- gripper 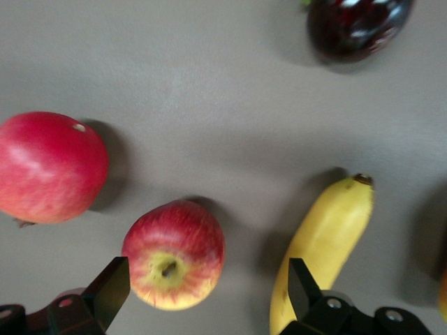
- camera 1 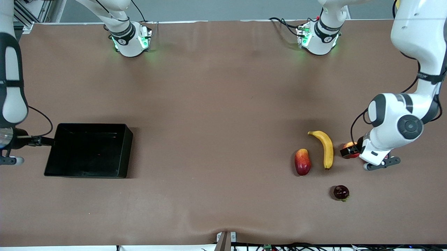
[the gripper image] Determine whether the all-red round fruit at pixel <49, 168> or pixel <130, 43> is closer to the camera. The all-red round fruit at pixel <49, 168>.
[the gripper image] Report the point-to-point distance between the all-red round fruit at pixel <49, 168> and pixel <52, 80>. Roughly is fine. 10 cm.
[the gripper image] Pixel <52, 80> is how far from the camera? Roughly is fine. 22 cm.
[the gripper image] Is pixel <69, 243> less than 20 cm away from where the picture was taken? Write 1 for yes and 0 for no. 0
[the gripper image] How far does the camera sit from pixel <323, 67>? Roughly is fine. 21 cm.
